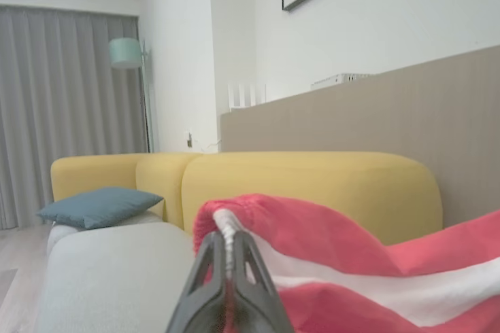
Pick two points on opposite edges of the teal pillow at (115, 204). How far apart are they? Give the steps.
Physical span ≈ 52.3 cm
Opposite edges: (51, 220), (154, 195)
Span in the image = √((154 − 51)² + (220 − 195)²) = 106 px
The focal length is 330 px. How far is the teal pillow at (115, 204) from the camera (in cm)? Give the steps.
Distance from the camera = focal length × physical span ÷ span in the image = 330 × 52.3 ÷ 106 = 162.8 cm
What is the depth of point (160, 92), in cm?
288.3
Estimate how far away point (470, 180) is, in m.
0.724
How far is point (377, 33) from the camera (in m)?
1.163
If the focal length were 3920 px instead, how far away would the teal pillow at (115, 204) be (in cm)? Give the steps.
Distance from the camera = focal length × physical span ÷ span in the image = 3920 × 52.3 ÷ 106 = 1934.1 cm
